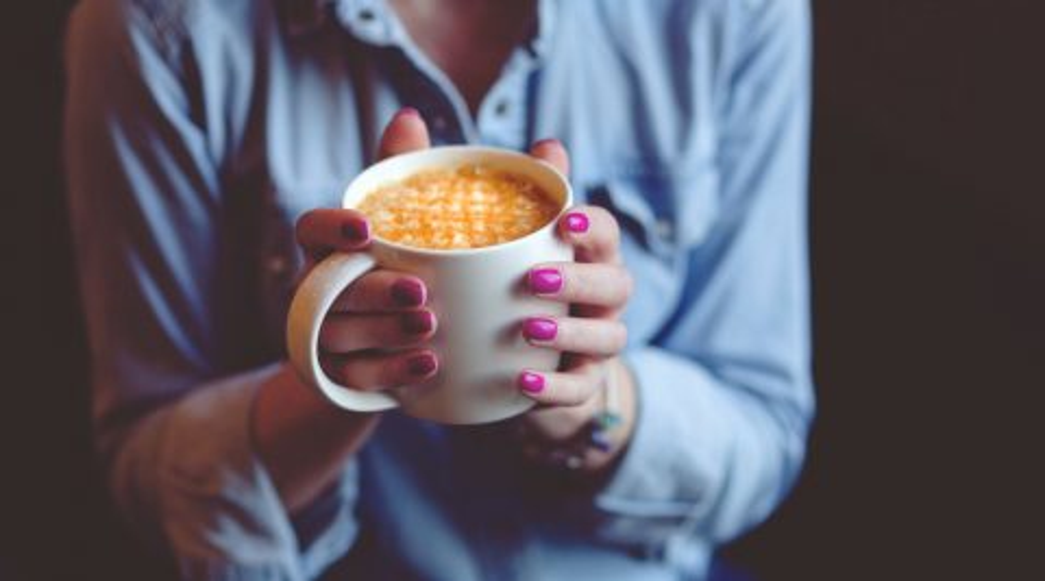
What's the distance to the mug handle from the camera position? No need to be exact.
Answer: 58 cm, roughly.
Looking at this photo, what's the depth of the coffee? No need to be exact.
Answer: Roughly 64 cm from the viewpoint.
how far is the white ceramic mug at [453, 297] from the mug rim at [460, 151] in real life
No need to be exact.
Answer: Somewhere around 10 cm.
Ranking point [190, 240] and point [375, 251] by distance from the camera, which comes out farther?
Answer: Farther: point [190, 240]
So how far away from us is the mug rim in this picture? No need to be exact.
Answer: Roughly 67 cm.
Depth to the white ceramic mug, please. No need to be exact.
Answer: Somewhere near 59 cm.
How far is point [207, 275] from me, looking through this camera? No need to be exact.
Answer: Depth: 85 cm.
